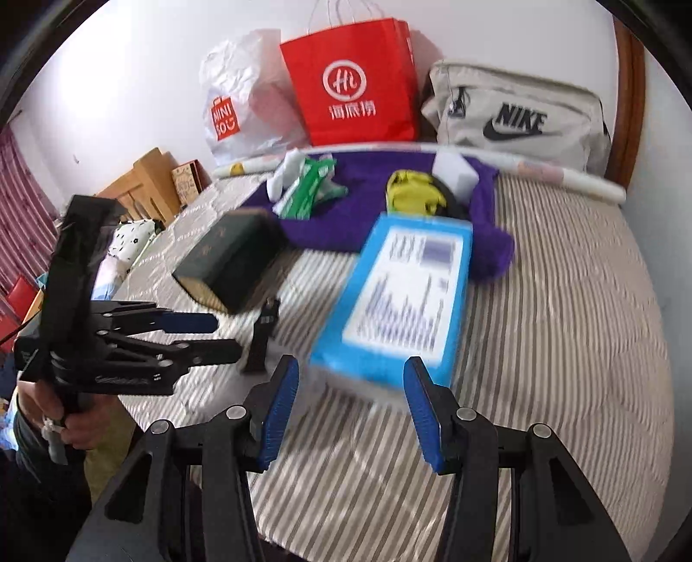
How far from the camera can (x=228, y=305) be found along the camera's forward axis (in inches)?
10.60

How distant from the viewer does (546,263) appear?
0.797 ft

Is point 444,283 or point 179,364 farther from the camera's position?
point 444,283

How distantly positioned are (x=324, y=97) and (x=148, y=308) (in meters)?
0.477

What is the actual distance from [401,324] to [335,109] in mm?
471

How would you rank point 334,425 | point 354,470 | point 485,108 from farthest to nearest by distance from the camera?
point 485,108 → point 334,425 → point 354,470

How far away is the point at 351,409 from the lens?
0.198 metres

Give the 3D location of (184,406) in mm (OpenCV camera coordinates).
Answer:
(-175, 117, 221)

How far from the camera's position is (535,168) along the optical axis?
1.033 feet

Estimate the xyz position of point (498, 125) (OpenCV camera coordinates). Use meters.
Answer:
(0.238, -0.274, 0.320)

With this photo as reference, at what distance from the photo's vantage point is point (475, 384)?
18.8 centimetres

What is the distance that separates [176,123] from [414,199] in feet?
3.063

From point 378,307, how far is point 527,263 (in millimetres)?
195

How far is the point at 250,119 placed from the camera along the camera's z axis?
43.6 cm

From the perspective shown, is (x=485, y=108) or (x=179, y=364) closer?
(x=179, y=364)

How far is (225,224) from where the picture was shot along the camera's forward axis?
0.965 ft

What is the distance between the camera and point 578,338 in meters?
0.184

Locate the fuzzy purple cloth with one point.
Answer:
(381, 208)
